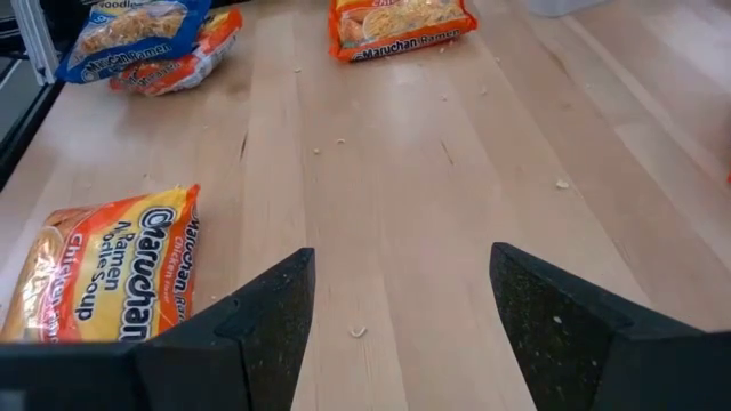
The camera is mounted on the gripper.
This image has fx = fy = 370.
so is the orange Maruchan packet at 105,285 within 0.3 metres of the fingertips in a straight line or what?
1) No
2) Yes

2)

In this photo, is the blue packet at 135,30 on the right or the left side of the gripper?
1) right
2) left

2)

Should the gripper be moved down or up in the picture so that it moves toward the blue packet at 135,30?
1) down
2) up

2)

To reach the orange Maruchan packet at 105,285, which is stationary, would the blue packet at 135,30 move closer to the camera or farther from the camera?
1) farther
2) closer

2)

